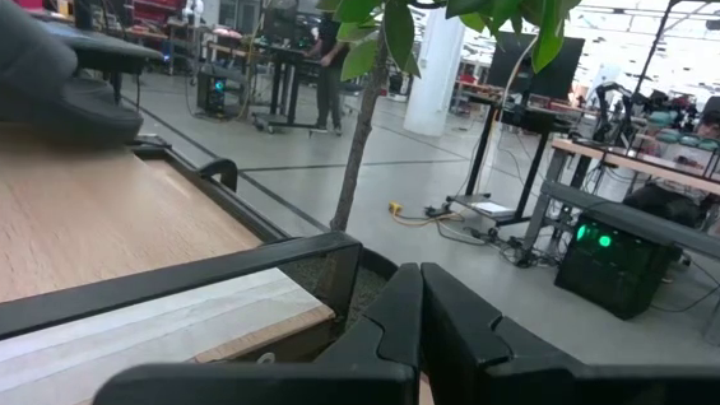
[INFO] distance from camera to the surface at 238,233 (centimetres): 53
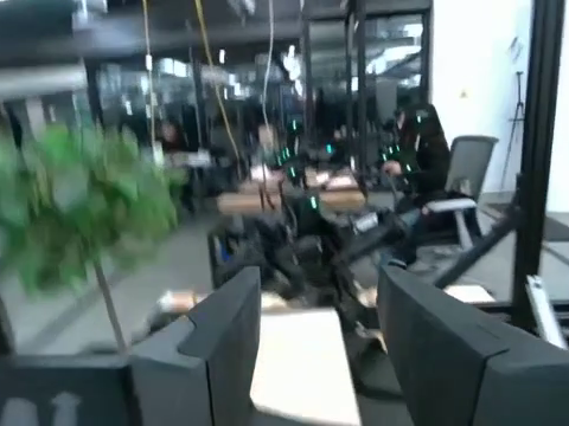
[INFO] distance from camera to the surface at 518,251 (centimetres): 70
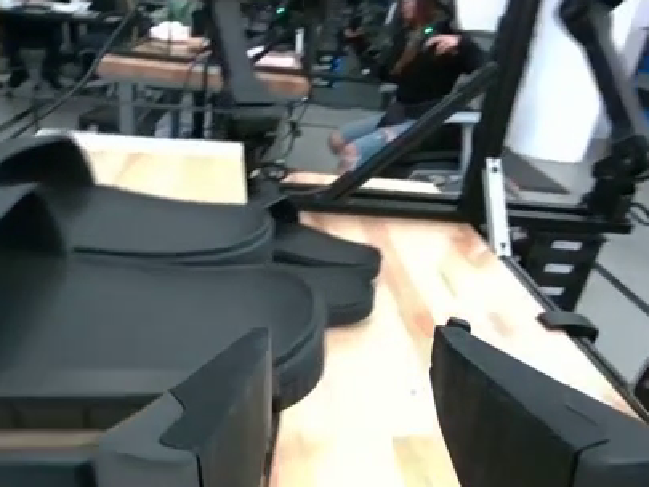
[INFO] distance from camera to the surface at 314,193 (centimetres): 80
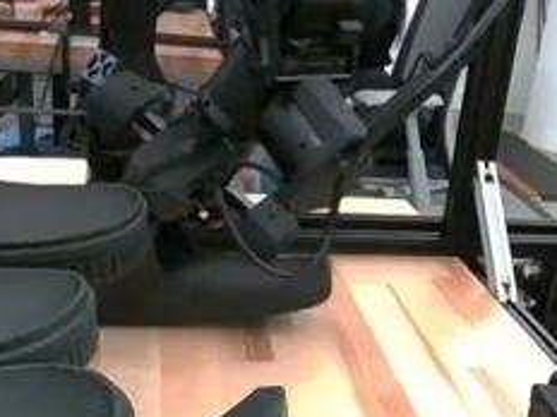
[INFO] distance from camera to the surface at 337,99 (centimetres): 53
